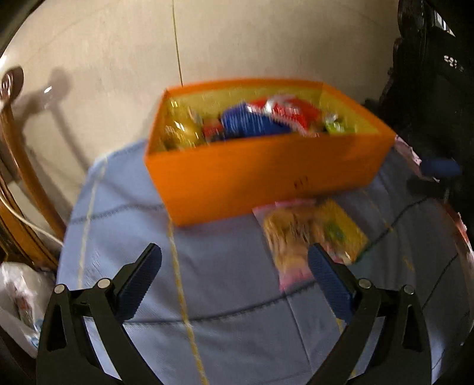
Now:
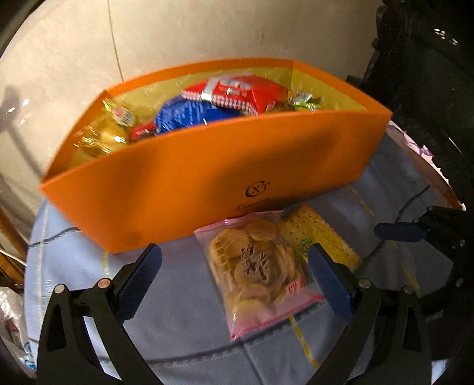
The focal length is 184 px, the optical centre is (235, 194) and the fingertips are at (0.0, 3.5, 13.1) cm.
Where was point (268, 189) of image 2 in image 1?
[307, 183]
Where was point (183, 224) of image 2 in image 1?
[244, 203]
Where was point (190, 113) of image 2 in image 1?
[252, 124]
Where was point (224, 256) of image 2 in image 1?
[277, 226]
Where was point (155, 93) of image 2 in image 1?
[211, 99]
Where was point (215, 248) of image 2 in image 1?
[270, 221]
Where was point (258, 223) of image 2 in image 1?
[299, 207]
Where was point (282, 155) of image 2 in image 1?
[319, 162]
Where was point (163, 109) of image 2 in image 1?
[230, 116]
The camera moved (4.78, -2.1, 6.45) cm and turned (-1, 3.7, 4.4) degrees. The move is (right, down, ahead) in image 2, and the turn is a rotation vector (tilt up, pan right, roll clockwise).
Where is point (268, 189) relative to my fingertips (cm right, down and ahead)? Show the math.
Match in image 1: (307, 183)
Lens distortion: too large to triangulate
Depth by eye: about 15.6 cm
Right of the camera = (x - centre x) * depth / focal length = (268 - 235) * 15.6 / 184 = 2.8 cm
Down from the camera = (y - centre y) * depth / focal length = (189 - 194) * 15.6 / 184 = -0.4 cm
From the fingertips = (right, down, depth) - fingertips = (2.8, -0.4, 15.6) - (0.0, 3.5, 13.1) = (2.8, -3.9, 2.5) cm
Between the fingers? no
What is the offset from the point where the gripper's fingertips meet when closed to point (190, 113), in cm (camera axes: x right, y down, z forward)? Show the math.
Match in image 1: (252, 124)
Lens distortion: too large to triangulate
Depth by eye: about 17.3 cm
Right of the camera: about -4.7 cm
Down from the camera: about -8.5 cm
From the fingertips = (right, down, depth) - fingertips = (-4.7, -8.5, 17.3) - (0.0, 3.5, 13.1) = (-4.7, -12.0, 4.2) cm
Between the fingers? no
